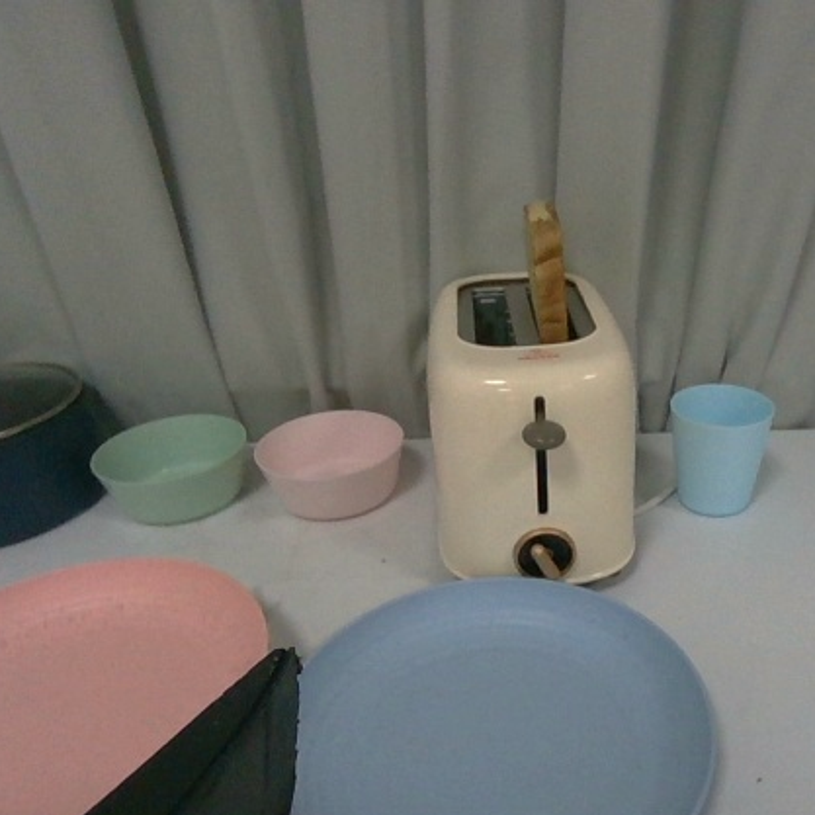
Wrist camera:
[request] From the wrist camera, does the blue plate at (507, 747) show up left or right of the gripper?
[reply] Left.
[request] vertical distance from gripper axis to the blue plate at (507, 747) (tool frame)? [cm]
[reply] 26cm down.
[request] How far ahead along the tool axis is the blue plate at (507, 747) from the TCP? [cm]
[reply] About 21cm.
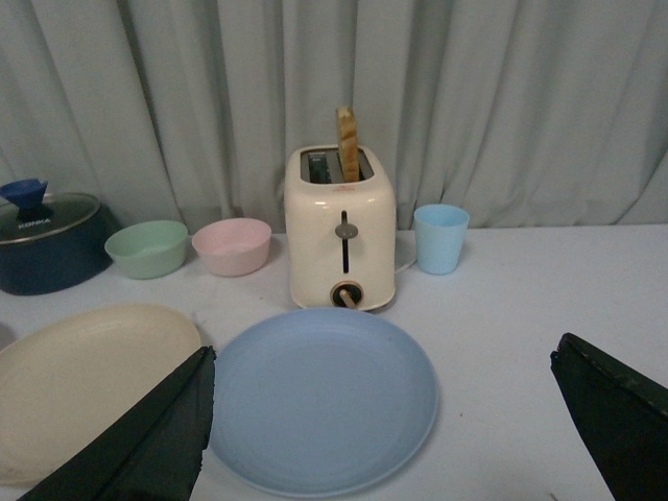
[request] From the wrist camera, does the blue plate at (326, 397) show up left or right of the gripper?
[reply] Left.
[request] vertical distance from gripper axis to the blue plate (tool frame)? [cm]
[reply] 26cm down.
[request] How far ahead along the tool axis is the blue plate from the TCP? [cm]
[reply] About 21cm.
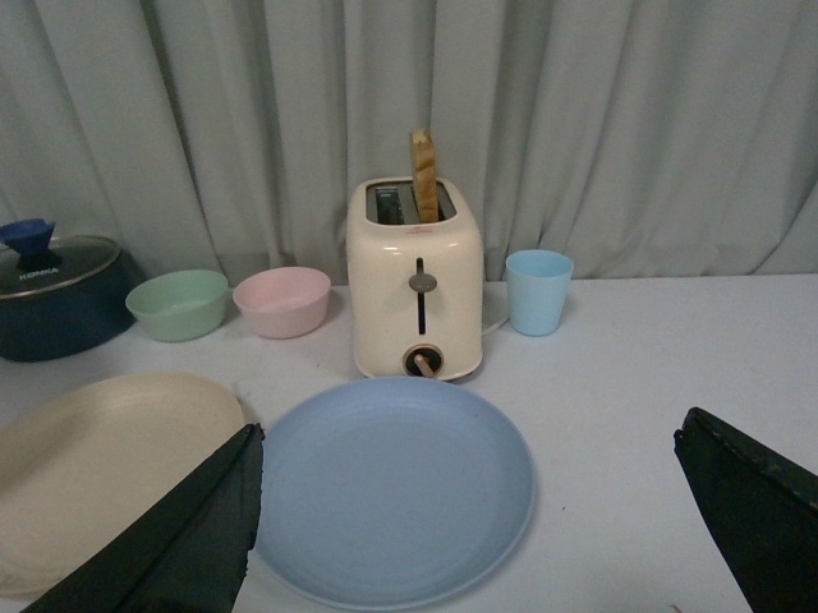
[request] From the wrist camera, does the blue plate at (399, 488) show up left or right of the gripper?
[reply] Left.
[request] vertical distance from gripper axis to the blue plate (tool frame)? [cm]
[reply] 26cm down.
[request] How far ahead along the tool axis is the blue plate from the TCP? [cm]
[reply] About 21cm.
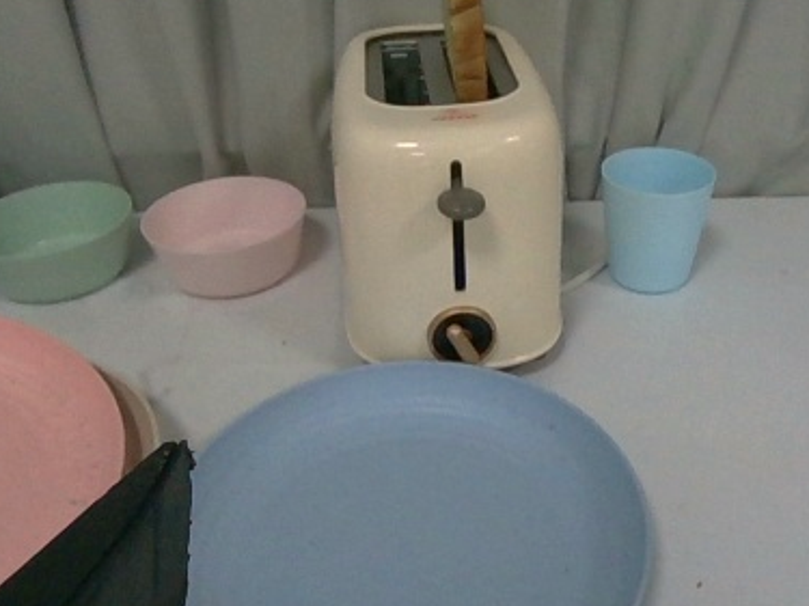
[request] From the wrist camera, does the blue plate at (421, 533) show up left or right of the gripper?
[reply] Left.
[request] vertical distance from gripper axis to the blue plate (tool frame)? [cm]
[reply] 26cm down.
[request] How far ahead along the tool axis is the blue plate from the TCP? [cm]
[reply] About 22cm.
